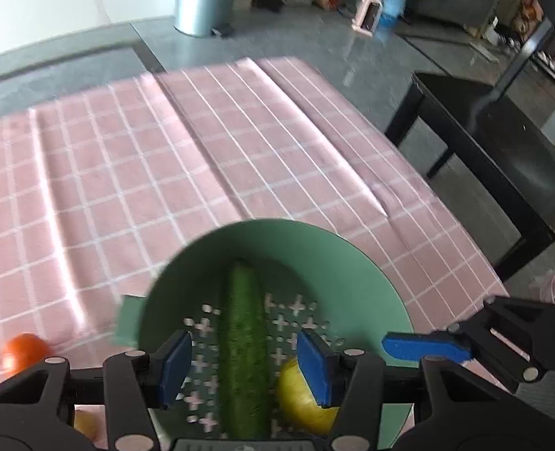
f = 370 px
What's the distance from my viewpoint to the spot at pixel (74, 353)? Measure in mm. 251 mm
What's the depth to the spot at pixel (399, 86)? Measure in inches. 62.7 in
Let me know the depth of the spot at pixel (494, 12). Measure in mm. 2657 mm
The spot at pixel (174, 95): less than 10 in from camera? no
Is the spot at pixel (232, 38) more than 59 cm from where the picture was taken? yes
